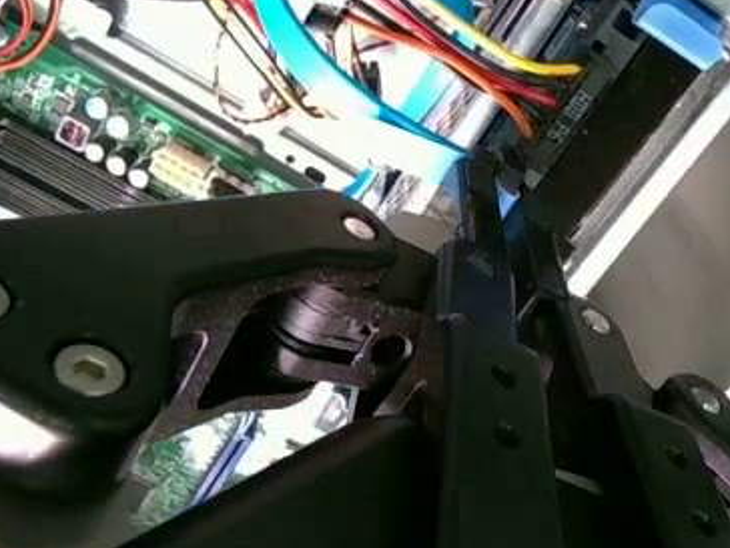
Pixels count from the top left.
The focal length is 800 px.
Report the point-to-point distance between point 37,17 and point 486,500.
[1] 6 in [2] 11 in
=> [2] 11 in
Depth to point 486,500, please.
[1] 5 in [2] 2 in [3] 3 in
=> [3] 3 in
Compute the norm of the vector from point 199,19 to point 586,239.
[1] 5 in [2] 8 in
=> [2] 8 in
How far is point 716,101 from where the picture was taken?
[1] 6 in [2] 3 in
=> [1] 6 in
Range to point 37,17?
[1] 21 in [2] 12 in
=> [2] 12 in
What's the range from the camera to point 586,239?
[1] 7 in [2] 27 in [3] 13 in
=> [1] 7 in
